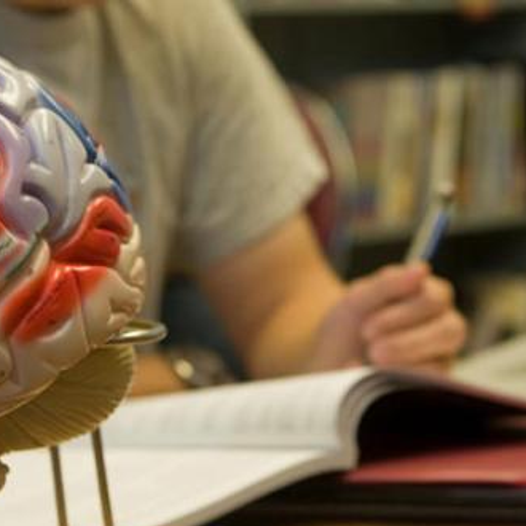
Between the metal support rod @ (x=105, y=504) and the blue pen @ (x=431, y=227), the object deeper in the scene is the blue pen.
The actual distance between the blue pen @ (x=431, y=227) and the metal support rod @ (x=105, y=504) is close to 51.6 centimeters.
